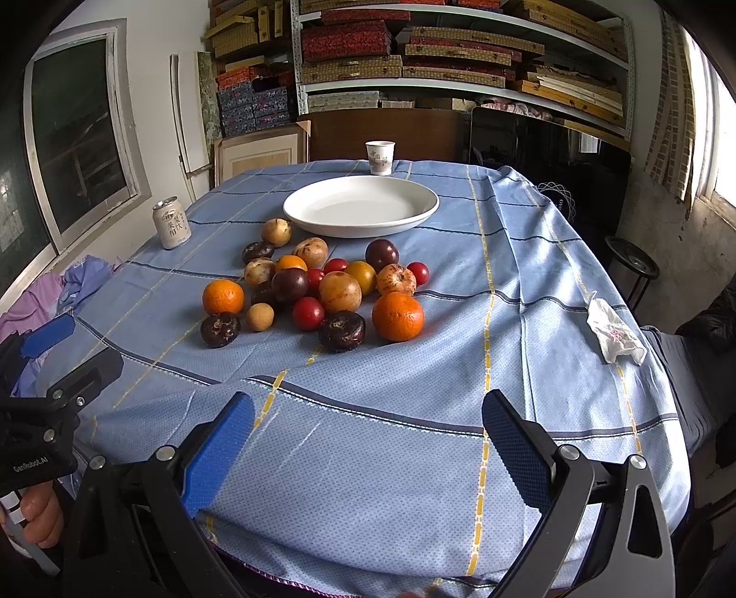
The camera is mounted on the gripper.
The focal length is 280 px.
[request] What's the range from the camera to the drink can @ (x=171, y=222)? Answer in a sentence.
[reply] Measured from the camera, the drink can @ (x=171, y=222) is 40.6 cm away.
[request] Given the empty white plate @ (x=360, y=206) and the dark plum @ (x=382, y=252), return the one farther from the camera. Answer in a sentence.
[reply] Of the empty white plate @ (x=360, y=206) and the dark plum @ (x=382, y=252), the one with the larger depth is the empty white plate.
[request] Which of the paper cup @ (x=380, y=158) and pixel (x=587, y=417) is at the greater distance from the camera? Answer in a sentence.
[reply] Given the paper cup @ (x=380, y=158) and pixel (x=587, y=417), the farther one from the lens is the paper cup @ (x=380, y=158).
